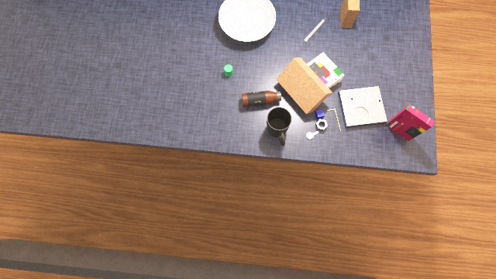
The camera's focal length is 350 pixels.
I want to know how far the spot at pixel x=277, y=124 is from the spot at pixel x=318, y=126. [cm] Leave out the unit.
13

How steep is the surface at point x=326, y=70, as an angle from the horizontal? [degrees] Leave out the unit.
0

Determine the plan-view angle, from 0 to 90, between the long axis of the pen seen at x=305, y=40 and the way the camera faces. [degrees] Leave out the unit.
40

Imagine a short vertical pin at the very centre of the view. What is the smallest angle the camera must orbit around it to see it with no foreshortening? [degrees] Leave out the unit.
74

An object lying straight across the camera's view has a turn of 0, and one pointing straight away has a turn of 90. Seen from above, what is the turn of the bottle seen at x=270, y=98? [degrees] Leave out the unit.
7

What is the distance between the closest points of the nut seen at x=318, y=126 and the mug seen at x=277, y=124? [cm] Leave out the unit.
9

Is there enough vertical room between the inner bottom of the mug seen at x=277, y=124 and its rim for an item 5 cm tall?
Yes.

